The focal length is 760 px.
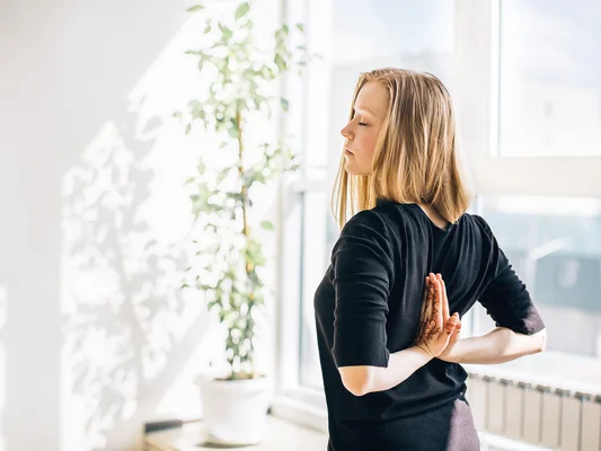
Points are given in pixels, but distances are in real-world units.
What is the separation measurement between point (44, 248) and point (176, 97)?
0.74 meters

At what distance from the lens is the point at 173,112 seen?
280 centimetres

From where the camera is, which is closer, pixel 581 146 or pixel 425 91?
pixel 425 91

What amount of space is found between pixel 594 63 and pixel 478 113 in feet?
1.23

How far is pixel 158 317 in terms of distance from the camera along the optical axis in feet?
9.18

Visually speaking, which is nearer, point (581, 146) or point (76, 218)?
point (581, 146)

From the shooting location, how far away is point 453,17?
244cm

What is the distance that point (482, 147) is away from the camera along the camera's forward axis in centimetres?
234

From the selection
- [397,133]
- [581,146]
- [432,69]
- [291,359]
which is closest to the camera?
[397,133]

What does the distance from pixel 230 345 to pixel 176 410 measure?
44cm

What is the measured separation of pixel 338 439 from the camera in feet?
4.67

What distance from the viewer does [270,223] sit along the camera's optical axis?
9.00ft

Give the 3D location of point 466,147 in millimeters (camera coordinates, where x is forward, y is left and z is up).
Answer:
(2391, -525, 248)

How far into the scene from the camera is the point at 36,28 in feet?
8.11

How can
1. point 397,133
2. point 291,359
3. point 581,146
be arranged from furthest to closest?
point 291,359 > point 581,146 > point 397,133

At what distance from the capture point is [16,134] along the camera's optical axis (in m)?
2.44

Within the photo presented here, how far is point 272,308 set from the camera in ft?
10.3

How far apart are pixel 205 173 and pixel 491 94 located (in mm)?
1141

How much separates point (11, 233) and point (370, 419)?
5.05 feet

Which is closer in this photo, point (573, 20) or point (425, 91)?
point (425, 91)

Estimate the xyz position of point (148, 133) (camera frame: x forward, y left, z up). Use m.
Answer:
(2.74, 0.55, 0.33)

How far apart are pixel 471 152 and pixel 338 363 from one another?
129 cm

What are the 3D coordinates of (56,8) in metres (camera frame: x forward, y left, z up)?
(2.51, 0.81, 0.72)
